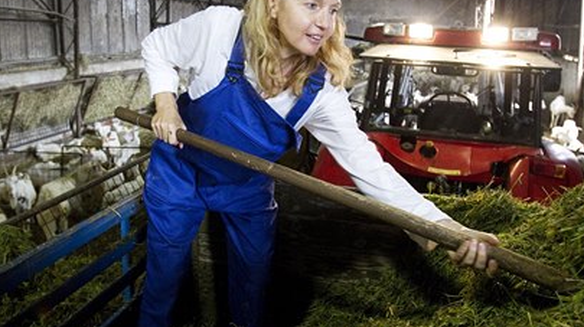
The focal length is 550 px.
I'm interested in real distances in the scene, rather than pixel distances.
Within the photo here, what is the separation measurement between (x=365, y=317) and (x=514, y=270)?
51.6 inches

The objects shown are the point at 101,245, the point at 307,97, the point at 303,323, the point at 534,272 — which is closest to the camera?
the point at 534,272

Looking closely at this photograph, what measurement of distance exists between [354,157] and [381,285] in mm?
1030

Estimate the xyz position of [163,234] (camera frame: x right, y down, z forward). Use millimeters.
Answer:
(-720, 396, 3057)

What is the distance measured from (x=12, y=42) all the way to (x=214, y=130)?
11041mm

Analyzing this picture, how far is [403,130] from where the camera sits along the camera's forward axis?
16.9 ft

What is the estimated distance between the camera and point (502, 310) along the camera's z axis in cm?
238

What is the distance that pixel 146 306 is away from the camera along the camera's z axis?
3.21 metres

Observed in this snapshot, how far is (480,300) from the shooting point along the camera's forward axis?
257 centimetres

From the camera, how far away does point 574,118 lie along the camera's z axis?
587 inches

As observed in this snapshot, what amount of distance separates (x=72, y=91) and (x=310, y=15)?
11.8m

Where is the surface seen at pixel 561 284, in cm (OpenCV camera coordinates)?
(102, 46, 214)

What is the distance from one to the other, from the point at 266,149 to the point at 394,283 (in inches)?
47.5

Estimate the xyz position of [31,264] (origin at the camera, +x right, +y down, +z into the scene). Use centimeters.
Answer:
(-128, 50, 265)

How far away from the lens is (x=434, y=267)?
3185 millimetres

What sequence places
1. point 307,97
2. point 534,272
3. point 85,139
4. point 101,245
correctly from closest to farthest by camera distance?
point 534,272
point 307,97
point 101,245
point 85,139

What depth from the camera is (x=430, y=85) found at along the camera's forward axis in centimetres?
1473

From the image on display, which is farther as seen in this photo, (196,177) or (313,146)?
(313,146)

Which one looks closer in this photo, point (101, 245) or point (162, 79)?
point (162, 79)

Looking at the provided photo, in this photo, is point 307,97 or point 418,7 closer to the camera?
point 307,97

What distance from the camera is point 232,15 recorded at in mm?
2812

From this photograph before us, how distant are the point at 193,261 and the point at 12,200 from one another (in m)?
5.24

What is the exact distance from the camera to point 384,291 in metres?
3.39
